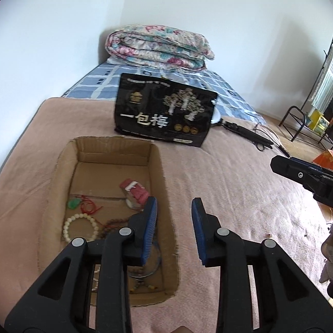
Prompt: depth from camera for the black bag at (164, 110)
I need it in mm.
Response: 354 mm

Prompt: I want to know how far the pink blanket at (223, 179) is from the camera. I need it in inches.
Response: 14.0 in

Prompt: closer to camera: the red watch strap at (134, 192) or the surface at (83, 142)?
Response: the red watch strap at (134, 192)

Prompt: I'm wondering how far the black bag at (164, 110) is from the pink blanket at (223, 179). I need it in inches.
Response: 8.4 in

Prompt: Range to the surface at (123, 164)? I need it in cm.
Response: 31.5 cm

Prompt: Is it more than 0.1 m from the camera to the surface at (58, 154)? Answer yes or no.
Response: yes

